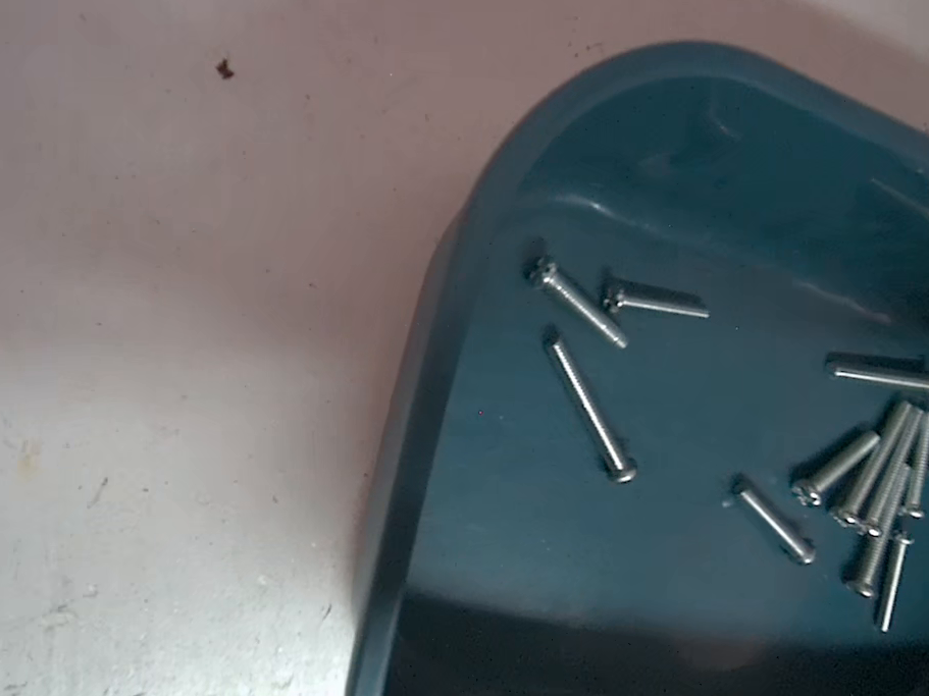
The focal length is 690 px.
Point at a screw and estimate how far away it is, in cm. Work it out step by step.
Location: (623, 469)
Edge pixels: (545, 336), (627, 481)
Size in pixels = √((627 - 545)² + (481 - 336)²) = 167 px
True size ≈ 4.7 cm
Depth = focal length × true size / size in pixels = 690 × 4.7 / 167 = 19.4 cm
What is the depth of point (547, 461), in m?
0.19
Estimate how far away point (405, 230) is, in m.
0.17
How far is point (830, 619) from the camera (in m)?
0.23
